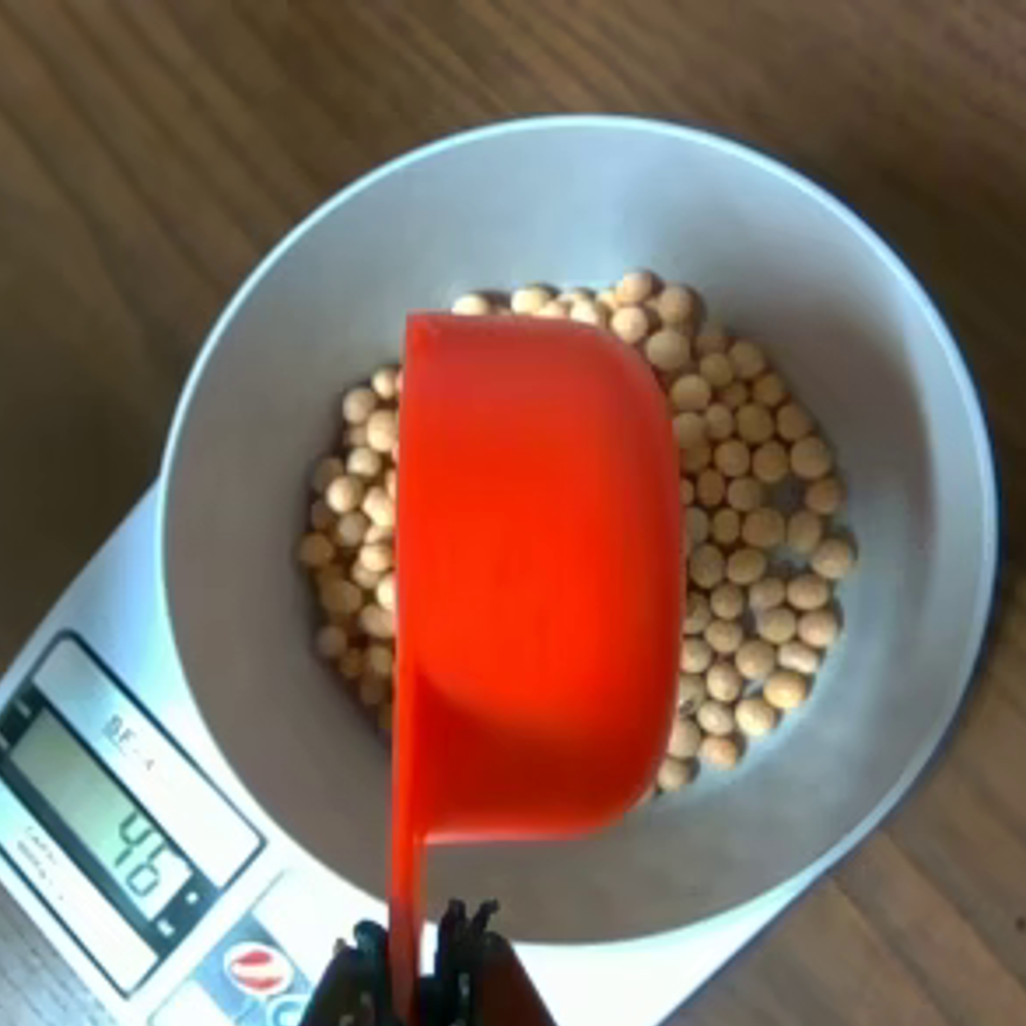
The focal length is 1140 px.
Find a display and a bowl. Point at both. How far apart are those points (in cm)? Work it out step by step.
Display: pixel (54, 758), depth ≈ 26.0 cm
Bowl: pixel (551, 197), depth ≈ 17.4 cm
Difference in the image plane ≈ 14.0 cm
Depth difference = 26.0 − 17.4 = 8.6 cm
Distance = √(difference in the image plane² + depth difference²) = √(14.0² + 8.6²) = 16.4 cm
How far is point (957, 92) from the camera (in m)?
0.22
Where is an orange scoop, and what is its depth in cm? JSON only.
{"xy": [565, 684], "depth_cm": 9.8}
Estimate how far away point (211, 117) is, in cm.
27.0
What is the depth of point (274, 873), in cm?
24.1
